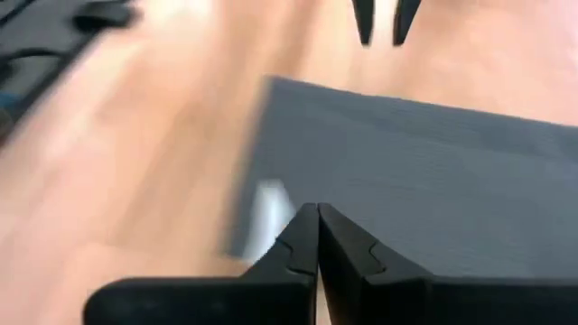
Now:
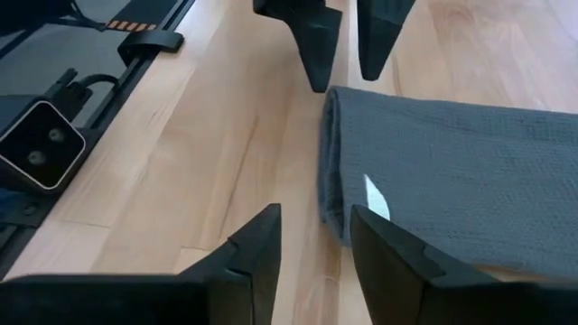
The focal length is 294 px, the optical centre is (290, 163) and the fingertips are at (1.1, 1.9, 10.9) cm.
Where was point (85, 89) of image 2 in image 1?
[8, 62]
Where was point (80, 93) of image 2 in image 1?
[2, 66]
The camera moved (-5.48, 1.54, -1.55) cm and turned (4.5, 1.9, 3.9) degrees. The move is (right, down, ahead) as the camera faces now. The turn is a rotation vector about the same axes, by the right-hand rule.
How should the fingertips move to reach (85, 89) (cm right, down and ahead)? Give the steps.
In image 1: (8, 62)
Lens distortion: small
With the camera's turn undone = (8, 62) rotated by (-4.5, -1.9, -3.9) degrees = (-11, 104)
Parallax in x = -11 - 85 = -96 px
Pixels from centre = -11 - 290 = -301 px
Depth = (focal length · move right - pixels from centre · move ahead) / parallax = (294 · (-5.48) - (-301) · (-1.55)) / (-96) = (-1611.12 - 466.55) / (-96) = -2077.67 / (-96) = 21.6 cm
Right of the camera ≈ -15.3 cm
Down from the camera ≈ -5.5 cm
Offset = (right, down, depth) - fingertips = (-15.3, -5.5, 21.6) - (1.1, 1.9, 10.9) = (-16.4, -7.4, 10.7) cm
Would the fingertips close on that exact spot? no
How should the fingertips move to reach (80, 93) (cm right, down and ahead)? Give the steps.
In image 1: (2, 66)
Lens distortion: small
With the camera's turn undone = (2, 66) rotated by (-4.5, -1.9, -3.9) degrees = (-17, 108)
Parallax in x = -17 - 80 = -97 px
Pixels from centre = -17 - 290 = -307 px
Depth = (focal length · move right - pixels from centre · move ahead) / parallax = (294 · (-5.48) - (-307) · (-1.55)) / (-97) = (-1611.12 - 475.85) / (-97) = -2086.97 / (-97) = 21.5 cm
Right of the camera ≈ -15.6 cm
Down from the camera ≈ -5.2 cm
Offset = (right, down, depth) - fingertips = (-15.6, -5.2, 21.5) - (1.1, 1.9, 10.9) = (-16.7, -7.1, 10.6) cm
Would the fingertips close on that exact spot? no
